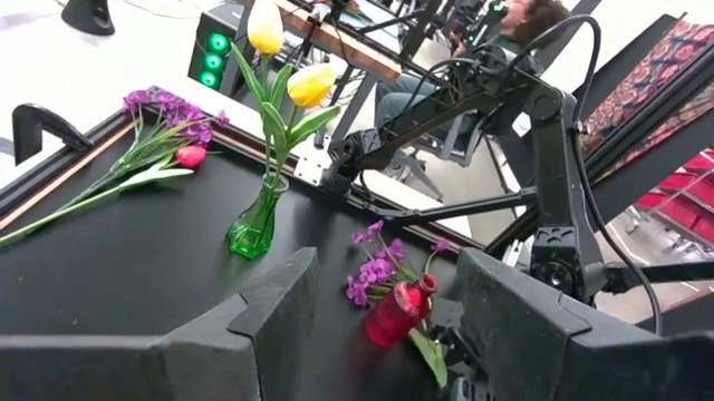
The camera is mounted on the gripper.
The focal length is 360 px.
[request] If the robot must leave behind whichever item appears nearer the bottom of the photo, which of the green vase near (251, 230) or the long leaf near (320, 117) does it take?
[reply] the long leaf
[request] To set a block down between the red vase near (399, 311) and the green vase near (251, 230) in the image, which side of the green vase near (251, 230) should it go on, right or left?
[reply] right
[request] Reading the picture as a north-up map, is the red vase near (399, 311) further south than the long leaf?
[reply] yes
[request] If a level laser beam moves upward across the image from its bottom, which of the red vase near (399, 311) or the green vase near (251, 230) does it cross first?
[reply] the red vase
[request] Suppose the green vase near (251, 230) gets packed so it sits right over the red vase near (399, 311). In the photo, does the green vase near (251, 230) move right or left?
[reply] right
